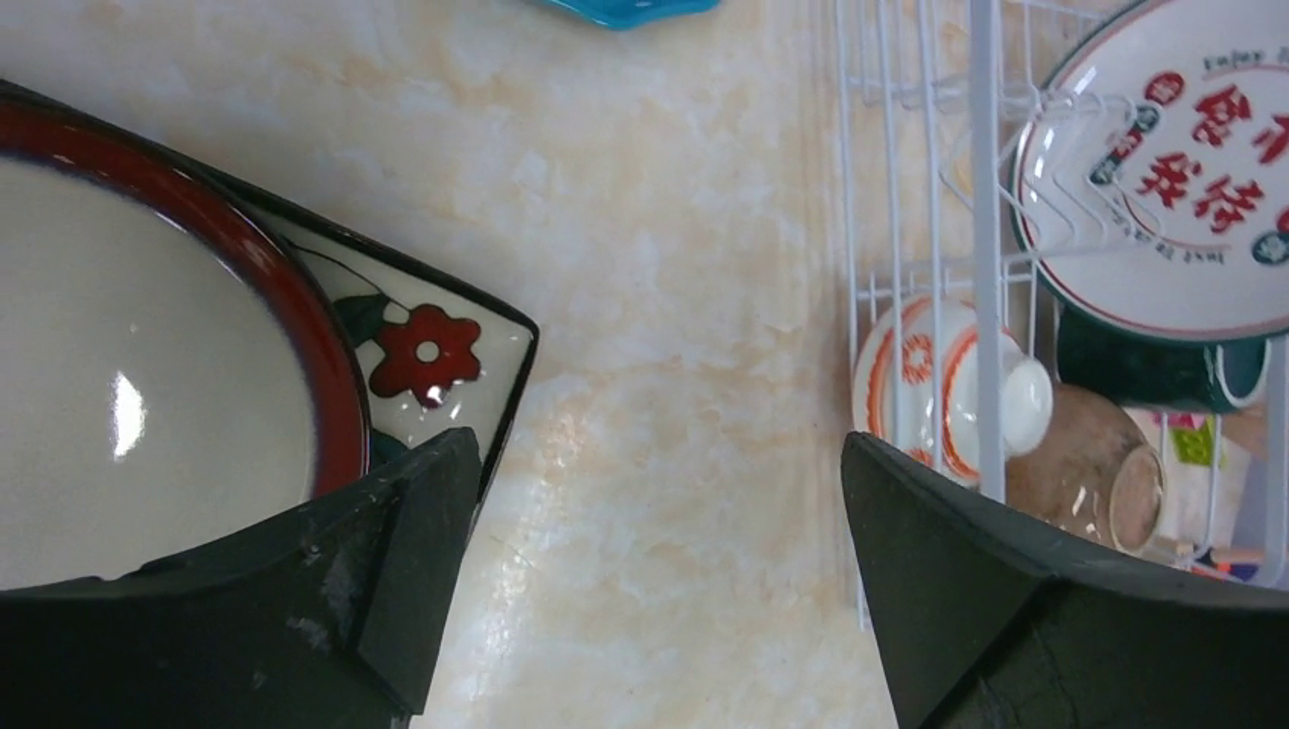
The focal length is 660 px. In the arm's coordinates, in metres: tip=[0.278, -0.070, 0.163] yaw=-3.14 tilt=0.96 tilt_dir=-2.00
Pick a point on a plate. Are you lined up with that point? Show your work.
Plate: pixel (1157, 160)
Spot straight below the gripper: (489, 404)
Error right in the image ≈ 0.362 m
Error up in the image ≈ 0.130 m
Image right, in the arm's axes = (cos(yaw), sin(yaw)) = (cos(-3.14), sin(-3.14)) = (-1.000, -0.002)
Image up, in the arm's axes = (-sin(yaw), cos(yaw)) = (0.002, -1.000)
Move = error right · image right + error up · image up = 0.362 · (-1.000, -0.002) + 0.130 · (0.002, -1.000) = (-0.362, -0.131) m
Goal = tip + move = (0.278, -0.070) + (-0.362, -0.131) = (-0.084, -0.201) m
Distance to move = √((-0.362)² + (-0.131)²) = 0.385 m
Lined up (within 0.02 m)? 0.385 ≥ 0.02, so no
